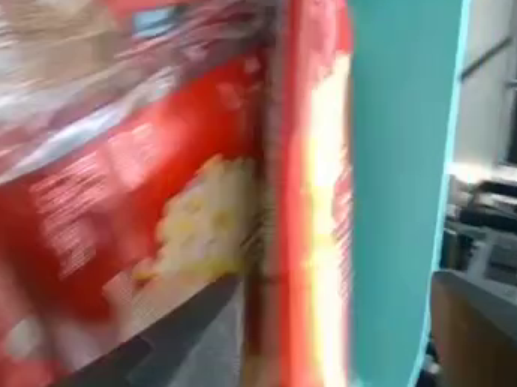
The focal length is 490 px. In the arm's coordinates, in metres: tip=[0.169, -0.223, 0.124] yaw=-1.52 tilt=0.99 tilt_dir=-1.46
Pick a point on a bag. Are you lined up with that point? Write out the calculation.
Bag: at (105, 189)
Spot straight below the gripper: (218, 253)
Error right in the picture ≈ -0.024 m
Error up in the picture ≈ 0.021 m
Picture right, in the arm's axes = (cos(yaw), sin(yaw)) = (cos(-1.52), sin(-1.52)) = (0.051, -0.999)
Picture up, in the arm's axes = (-sin(yaw), cos(yaw)) = (0.999, 0.051)
Move = error right × picture right + error up × picture up = -0.024 × (0.051, -0.999) + 0.021 × (0.999, 0.051) = (0.020, 0.025) m
Goal = tip + move = (0.169, -0.223) + (0.020, 0.025) = (0.189, -0.198) m
Distance to move = √(0.020² + 0.025²) = 0.032 m
Lined up (within 0.02 m)? 0.032 ≥ 0.02, so no
